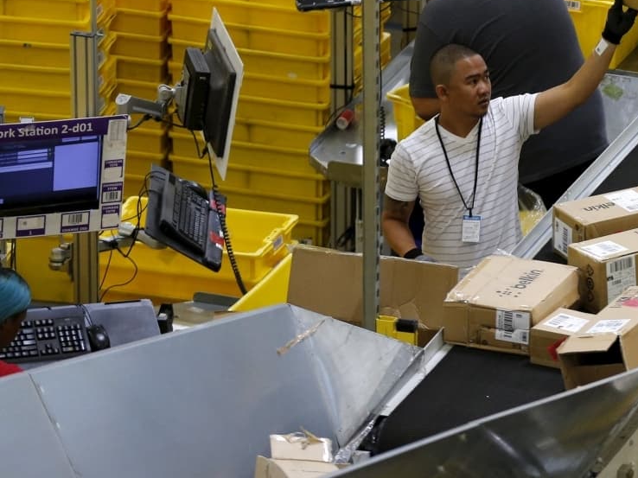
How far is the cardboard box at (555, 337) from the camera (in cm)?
1063.3
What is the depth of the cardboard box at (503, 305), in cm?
1084.4
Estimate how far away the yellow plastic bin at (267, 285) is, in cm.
1425.0
